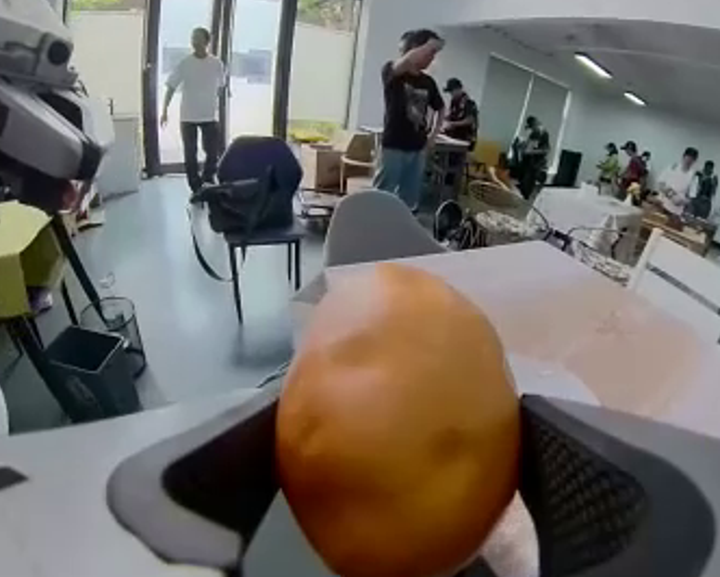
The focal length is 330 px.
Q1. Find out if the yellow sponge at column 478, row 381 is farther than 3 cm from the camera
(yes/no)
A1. Not found.

Q2. Please tell me the depth of the spot at pixel column 662, row 367 as seen from the camera. (in centimetres)
A2. 44.2 cm.

Q3. Where in the image can you see the food?
A3. column 397, row 424

Q4. From the camera's point of view, is the spot at pixel column 361, row 450 or the spot at pixel column 222, row 29 farther away?
A4. The spot at pixel column 222, row 29.

